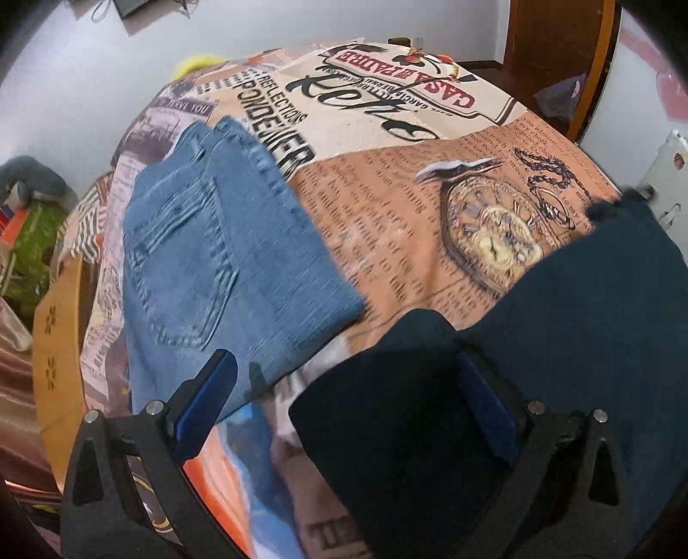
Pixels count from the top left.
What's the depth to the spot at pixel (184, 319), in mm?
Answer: 161 millimetres
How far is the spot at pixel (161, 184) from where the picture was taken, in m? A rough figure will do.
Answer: 0.22 metres
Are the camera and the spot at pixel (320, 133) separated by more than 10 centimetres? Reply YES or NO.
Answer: YES
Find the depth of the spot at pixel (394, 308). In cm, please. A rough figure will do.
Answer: 15 centimetres
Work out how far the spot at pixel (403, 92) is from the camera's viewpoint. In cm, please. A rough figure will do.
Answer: 30 centimetres
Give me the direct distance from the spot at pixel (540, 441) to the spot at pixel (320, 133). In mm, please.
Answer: 282 millimetres
